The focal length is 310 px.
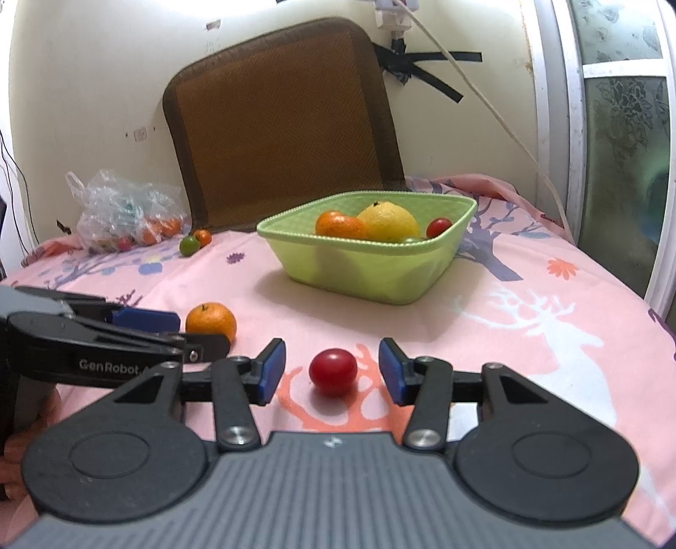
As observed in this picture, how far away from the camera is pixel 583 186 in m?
0.387

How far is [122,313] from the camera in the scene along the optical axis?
0.610 ft

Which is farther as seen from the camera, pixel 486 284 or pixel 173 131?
pixel 173 131

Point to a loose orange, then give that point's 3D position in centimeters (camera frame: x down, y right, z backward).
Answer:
(211, 322), at (3.5, -7.8, -19.5)

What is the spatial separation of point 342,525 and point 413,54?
56.1 cm

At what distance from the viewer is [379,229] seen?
0.813 feet

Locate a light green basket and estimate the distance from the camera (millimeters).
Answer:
(372, 279), 223 millimeters

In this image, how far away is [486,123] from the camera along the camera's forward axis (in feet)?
1.478

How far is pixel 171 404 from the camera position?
64mm

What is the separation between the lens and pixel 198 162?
519 mm

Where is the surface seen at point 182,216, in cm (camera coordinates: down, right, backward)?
(-10.2, -28.5, -55.6)

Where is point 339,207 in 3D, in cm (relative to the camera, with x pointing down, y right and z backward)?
(-7.6, 1.2, -37.9)

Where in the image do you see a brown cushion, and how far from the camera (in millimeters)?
[279,123], 472 millimeters

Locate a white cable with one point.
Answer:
(501, 121)

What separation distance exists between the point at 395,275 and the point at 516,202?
1.169ft

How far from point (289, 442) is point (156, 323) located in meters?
0.198

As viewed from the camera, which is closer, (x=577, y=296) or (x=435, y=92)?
(x=577, y=296)

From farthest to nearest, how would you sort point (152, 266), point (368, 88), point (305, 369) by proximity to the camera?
point (368, 88)
point (152, 266)
point (305, 369)

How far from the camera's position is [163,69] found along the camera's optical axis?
0.451 meters

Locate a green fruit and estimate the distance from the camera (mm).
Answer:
[189,246], 401 mm

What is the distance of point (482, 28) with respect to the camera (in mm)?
374

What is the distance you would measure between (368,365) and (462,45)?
528 mm

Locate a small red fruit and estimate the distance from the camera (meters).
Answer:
[333, 372], 0.153 meters
